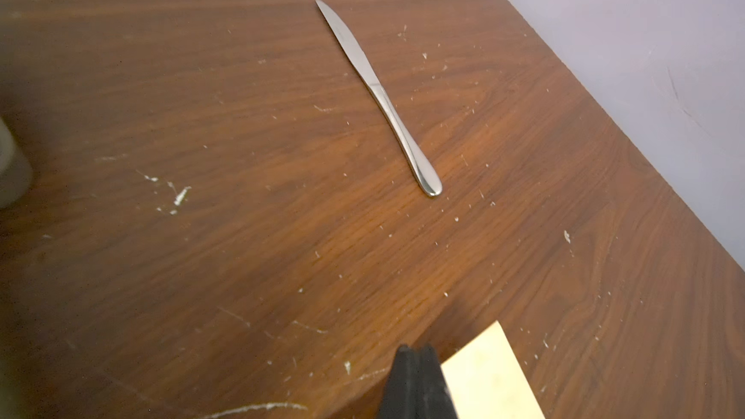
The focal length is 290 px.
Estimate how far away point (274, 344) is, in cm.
13.4
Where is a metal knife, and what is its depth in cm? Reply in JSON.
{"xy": [426, 176], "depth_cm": 20.5}
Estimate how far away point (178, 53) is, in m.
0.173
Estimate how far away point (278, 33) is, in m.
0.210
